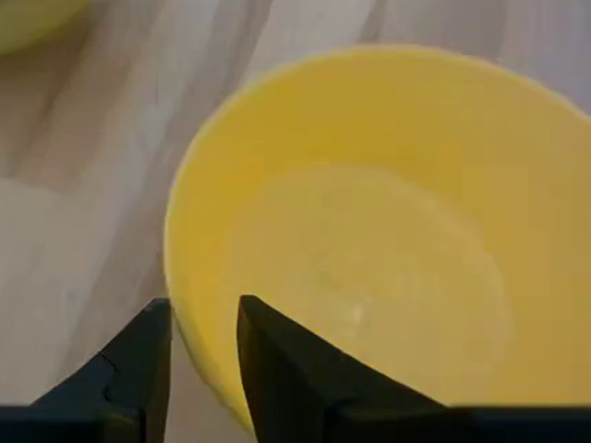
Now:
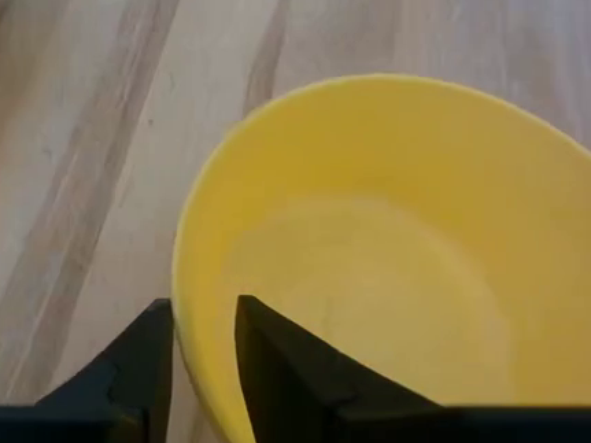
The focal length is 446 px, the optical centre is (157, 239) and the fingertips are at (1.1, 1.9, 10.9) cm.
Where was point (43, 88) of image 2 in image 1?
[141, 81]
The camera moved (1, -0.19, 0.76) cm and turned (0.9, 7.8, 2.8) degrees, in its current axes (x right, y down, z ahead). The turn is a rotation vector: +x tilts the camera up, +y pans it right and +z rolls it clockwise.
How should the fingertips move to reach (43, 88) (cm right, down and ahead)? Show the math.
Same point in image 1: (141, 81)
Lens distortion: small
Corrected for the turn = (141, 81) rotated by (-0.9, -7.8, -2.8) degrees = (72, 89)
Shift in x = 72 - 43 = 29 px
Pixels from centre = 72 - 157 = -85 px
Depth = (focal length · move right - pixels from centre · move ahead) / shift = (446 · 1 - (-85) · 0.76) / 29 = (446 - (-64.6)) / 29 = 510.6 / 29 = 17.6 cm
Right of the camera = (x - centre x) · depth / focal length = (43 - 157) · 17.6 / 446 = -4.5 cm
Down from the camera = (y - centre y) · depth / focal length = (88 - 239) · 17.6 / 446 = -6.0 cm
From the fingertips = (right, down, depth) - fingertips = (-4.5, -6.0, 17.6) - (1.1, 1.9, 10.9) = (-5.6, -7.9, 6.7) cm
Is that point where the fingertips would close? no
